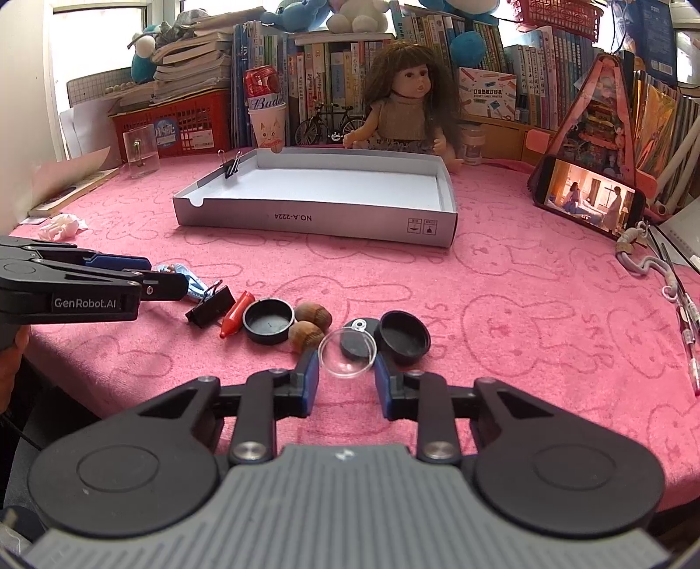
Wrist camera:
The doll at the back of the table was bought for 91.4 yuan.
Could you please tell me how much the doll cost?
The doll cost 91.4 yuan.
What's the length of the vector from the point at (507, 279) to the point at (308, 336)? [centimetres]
17.9 cm
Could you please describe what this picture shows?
A gripper holds a clear round object over a table with a pink patterned cloth, where small items, a shallow open box and a phone sit in front of a doll and shelves of books.
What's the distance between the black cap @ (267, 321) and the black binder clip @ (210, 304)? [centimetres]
4.3 cm
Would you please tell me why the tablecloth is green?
The tablecloth is actually pink, not green.
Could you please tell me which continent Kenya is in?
Africa.
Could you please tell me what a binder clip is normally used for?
Holding sheets of paper together.
